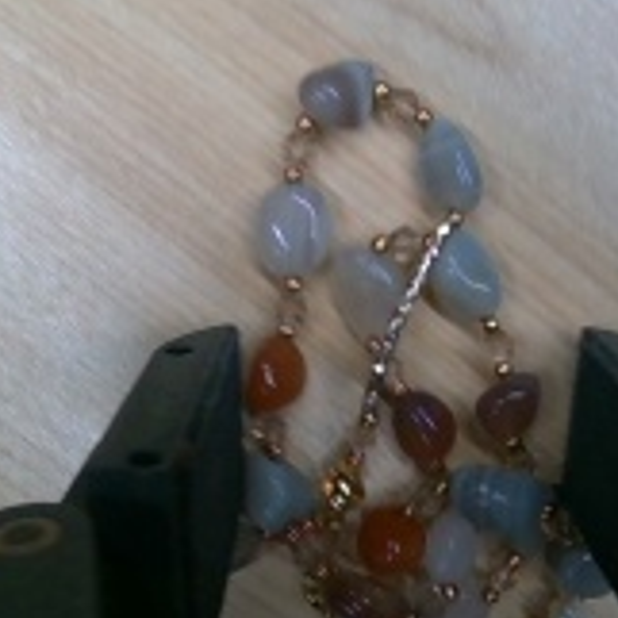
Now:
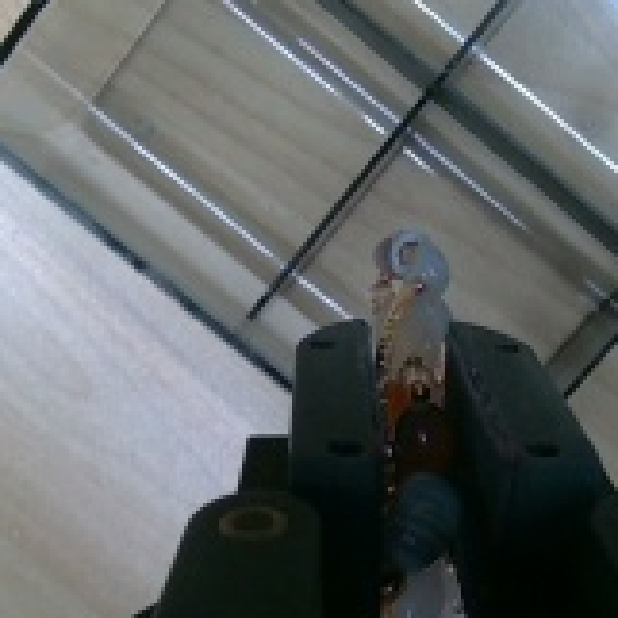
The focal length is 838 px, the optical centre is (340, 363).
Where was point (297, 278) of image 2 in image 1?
out of view
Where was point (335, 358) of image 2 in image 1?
on the gripper
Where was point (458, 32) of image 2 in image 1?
out of view
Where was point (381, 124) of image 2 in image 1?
out of view
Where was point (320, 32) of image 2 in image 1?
out of view
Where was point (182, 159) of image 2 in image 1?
out of view
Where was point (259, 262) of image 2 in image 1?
out of view
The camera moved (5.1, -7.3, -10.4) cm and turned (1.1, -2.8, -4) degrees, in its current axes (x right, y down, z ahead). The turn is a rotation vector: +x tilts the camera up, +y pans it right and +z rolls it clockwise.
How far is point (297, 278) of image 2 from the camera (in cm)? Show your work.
Same point in image 1: out of view, so can't triangulate
Estimated depth ≈ 19.1 cm
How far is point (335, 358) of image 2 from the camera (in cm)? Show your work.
Same point in image 1: it moves with the camera, so can't triangulate
Estimated depth ≈ 9.5 cm
